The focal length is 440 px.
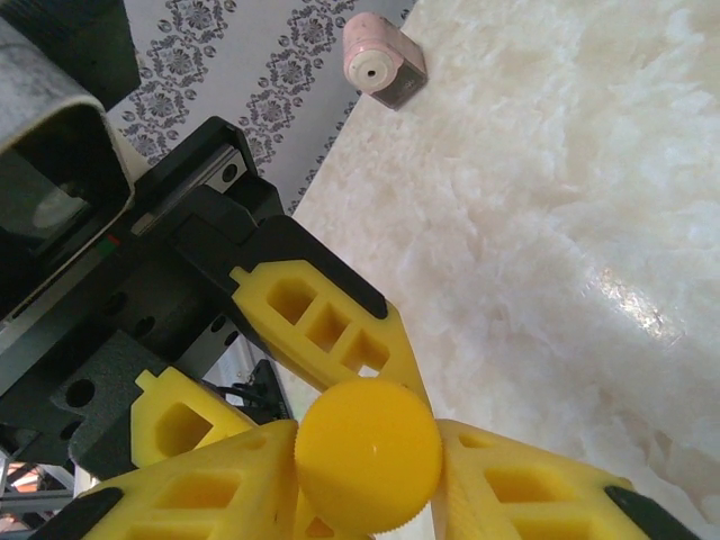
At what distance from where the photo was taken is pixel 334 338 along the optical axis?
0.379 feet

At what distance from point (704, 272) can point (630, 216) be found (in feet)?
0.186

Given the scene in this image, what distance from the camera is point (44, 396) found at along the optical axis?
10.0 centimetres

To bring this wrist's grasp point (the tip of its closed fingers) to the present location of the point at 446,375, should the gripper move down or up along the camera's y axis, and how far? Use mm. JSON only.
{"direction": "down", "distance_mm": 48}

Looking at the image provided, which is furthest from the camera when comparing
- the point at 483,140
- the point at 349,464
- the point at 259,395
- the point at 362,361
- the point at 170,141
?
the point at 170,141

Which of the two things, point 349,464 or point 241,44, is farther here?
point 241,44

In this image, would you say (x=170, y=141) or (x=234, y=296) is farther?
(x=170, y=141)

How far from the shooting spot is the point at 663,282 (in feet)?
0.861

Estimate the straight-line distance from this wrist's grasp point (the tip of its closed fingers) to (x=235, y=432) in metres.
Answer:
0.029

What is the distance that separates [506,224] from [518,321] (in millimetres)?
81

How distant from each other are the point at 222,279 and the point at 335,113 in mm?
609

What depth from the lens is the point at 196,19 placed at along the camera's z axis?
52.9 cm

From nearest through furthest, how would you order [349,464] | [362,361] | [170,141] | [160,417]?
[349,464] < [160,417] < [362,361] < [170,141]

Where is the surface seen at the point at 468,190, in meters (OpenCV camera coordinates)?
(0.098, -0.076, 0.399)

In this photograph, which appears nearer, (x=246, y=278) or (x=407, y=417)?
(x=407, y=417)

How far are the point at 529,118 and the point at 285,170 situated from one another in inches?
16.18

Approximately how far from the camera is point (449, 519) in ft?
0.242

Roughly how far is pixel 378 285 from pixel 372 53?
0.234 metres

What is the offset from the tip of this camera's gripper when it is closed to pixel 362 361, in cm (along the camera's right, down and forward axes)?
(0.0, -1.2, 2.3)

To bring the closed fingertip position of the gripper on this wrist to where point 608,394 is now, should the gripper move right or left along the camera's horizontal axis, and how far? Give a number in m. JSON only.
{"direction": "right", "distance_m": 0.152}

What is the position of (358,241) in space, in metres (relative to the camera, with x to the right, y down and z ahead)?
(-0.002, -0.038, 0.507)

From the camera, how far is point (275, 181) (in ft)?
2.267

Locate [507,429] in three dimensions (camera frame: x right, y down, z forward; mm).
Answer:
(105, 110, 314)

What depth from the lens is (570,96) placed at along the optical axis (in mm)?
342

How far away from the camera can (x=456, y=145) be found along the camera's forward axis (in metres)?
0.426

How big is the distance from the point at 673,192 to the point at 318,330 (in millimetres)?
266

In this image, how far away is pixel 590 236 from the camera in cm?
30.4
